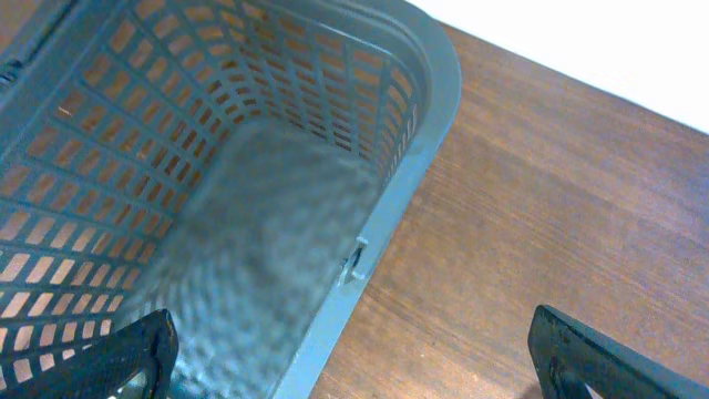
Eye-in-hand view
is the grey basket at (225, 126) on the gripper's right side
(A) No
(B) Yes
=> (A)
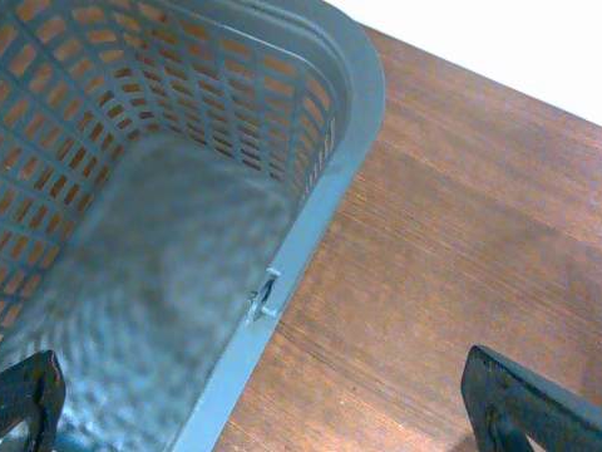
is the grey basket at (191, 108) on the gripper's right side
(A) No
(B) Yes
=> (A)
